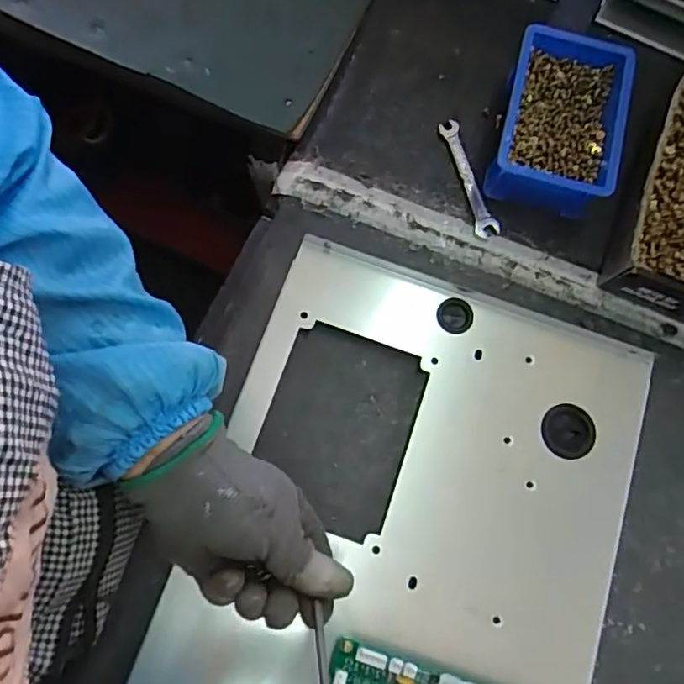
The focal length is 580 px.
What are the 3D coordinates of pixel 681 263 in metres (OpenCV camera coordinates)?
(0.295, -0.068, 0.501)

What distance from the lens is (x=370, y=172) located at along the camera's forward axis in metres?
0.53

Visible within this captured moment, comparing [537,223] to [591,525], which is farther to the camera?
[537,223]

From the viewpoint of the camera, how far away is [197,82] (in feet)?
1.75

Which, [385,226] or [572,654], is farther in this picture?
[385,226]

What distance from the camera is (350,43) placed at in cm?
55.9

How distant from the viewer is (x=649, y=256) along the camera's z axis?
501 millimetres

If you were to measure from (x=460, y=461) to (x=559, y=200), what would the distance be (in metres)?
0.24

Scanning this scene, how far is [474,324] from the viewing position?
47.5 centimetres

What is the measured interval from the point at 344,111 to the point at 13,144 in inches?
13.26

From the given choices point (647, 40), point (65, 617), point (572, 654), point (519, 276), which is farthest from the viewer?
point (647, 40)

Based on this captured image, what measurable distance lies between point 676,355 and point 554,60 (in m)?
0.29

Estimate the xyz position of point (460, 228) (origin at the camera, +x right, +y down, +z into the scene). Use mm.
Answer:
(107, -101, 517)

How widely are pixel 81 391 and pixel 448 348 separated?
0.927 ft

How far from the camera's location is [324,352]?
474 millimetres

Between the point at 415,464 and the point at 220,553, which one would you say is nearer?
the point at 220,553

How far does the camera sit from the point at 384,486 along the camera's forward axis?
447 mm

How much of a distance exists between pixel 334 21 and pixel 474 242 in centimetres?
26.1

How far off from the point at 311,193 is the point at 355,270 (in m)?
0.09

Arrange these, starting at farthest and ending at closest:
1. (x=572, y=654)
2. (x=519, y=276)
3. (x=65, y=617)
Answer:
(x=519, y=276) → (x=572, y=654) → (x=65, y=617)

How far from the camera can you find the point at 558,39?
0.53 metres

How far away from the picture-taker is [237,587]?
330 millimetres

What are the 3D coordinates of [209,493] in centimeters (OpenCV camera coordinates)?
(-7.3, 8.4, 31.8)
